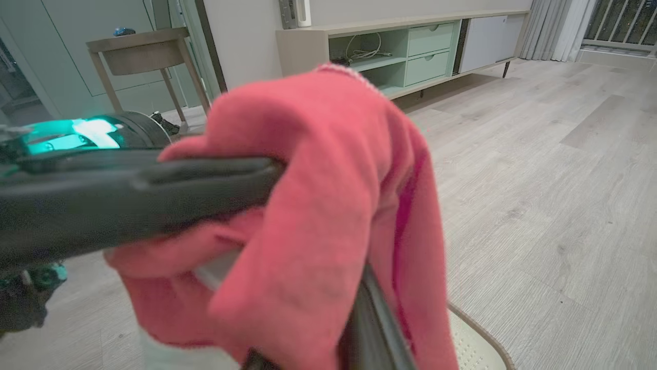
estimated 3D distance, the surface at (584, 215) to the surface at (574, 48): 318.6 centimetres
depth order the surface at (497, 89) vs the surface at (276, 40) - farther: the surface at (497, 89)
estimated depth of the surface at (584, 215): 83.3 centimetres
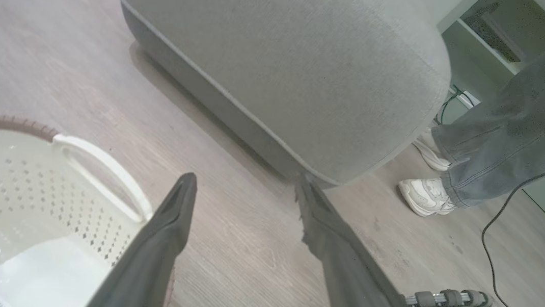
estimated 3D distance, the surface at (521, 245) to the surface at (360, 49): 148.5 centimetres
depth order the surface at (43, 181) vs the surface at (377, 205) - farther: the surface at (377, 205)
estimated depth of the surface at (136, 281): 5.9 centimetres
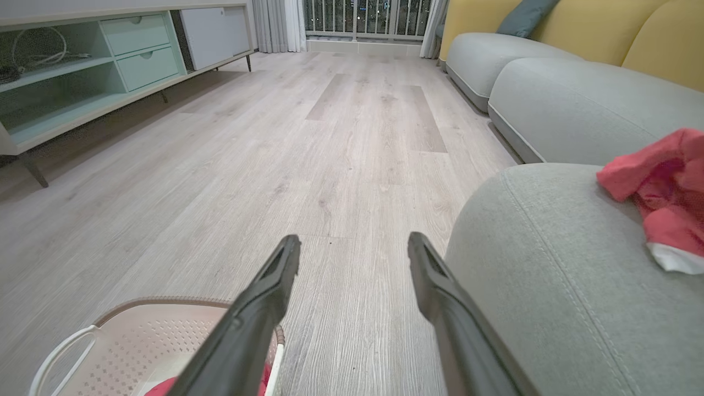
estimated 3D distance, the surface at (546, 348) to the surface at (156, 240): 89.5 centimetres
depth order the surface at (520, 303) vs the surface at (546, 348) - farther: the surface at (520, 303)
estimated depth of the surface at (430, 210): 90.6 centimetres
